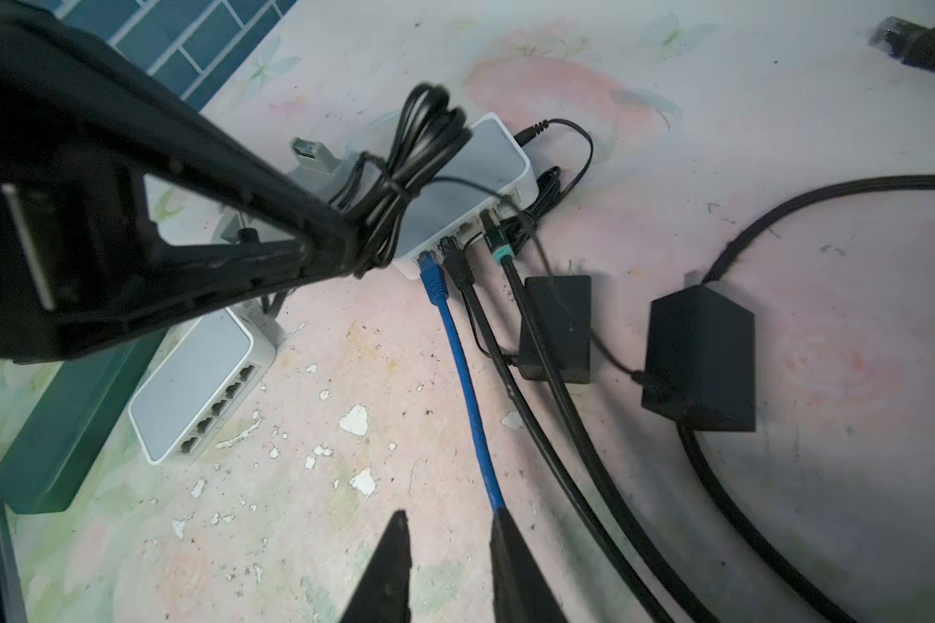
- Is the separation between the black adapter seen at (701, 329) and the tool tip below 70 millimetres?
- no
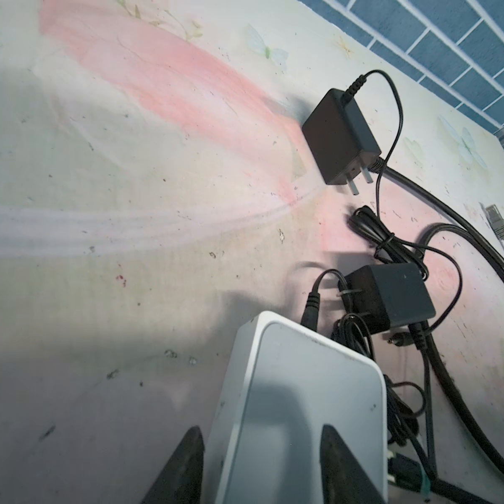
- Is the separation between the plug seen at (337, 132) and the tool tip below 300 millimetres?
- yes
